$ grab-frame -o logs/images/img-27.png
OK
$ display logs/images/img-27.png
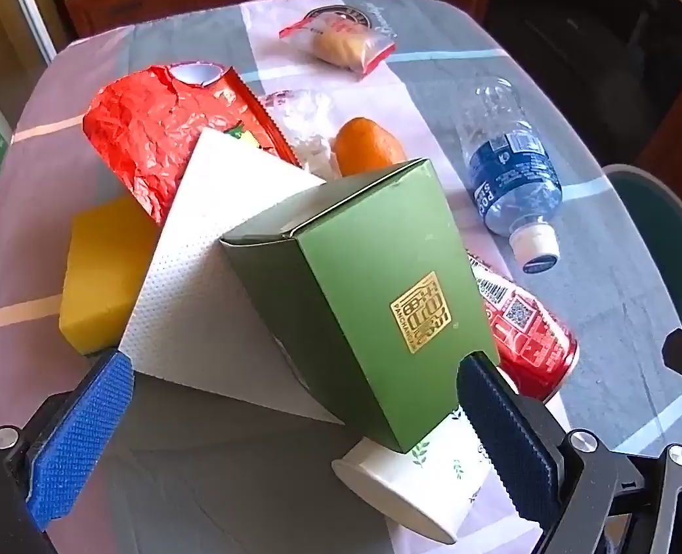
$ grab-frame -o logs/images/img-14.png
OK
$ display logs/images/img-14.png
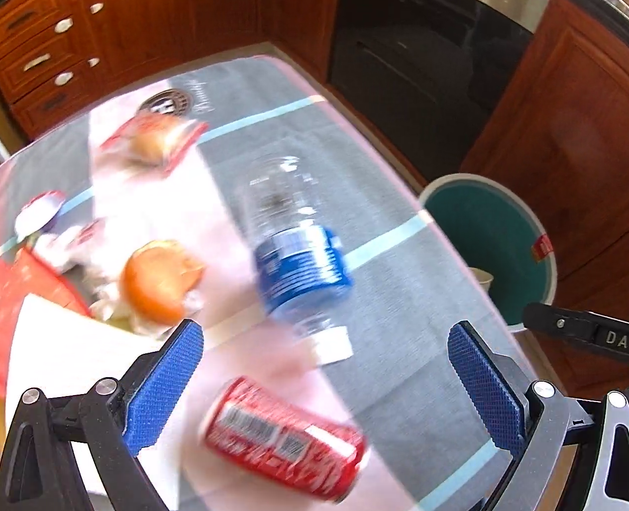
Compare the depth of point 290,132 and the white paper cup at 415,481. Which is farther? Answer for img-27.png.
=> point 290,132
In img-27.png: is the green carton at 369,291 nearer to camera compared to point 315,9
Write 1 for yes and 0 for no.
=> 1
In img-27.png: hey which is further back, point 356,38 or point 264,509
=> point 356,38
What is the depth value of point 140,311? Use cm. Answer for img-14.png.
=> 17.7
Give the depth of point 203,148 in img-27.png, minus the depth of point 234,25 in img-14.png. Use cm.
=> -82.0
